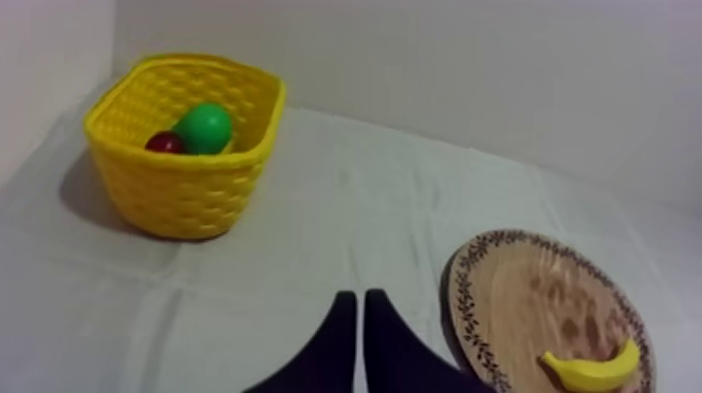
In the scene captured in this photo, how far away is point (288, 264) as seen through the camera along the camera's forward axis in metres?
0.39

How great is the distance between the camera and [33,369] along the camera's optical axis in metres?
0.22

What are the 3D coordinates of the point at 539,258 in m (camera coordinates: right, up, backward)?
(0.241, -0.079, -0.480)

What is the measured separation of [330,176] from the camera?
20.49 inches

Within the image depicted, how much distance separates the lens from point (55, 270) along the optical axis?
29.2 cm

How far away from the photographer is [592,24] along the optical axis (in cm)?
56.3

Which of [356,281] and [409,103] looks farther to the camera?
[409,103]

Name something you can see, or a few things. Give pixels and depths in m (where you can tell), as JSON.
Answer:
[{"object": "green fruit", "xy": [204, 128], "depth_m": 0.434}, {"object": "small red fruit", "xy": [164, 143]}]

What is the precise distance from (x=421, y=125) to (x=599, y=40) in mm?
362

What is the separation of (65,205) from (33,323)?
147 millimetres

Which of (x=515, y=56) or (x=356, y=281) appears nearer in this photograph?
(x=356, y=281)

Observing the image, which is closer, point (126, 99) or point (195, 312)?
point (195, 312)

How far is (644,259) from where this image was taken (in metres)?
0.55

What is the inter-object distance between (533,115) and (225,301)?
22.96 inches

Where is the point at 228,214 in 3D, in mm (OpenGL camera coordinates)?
(-112, -17, -366)

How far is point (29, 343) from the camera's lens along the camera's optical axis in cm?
23.4

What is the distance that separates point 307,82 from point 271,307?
1.309 ft

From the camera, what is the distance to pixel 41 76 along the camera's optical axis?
15.15 inches
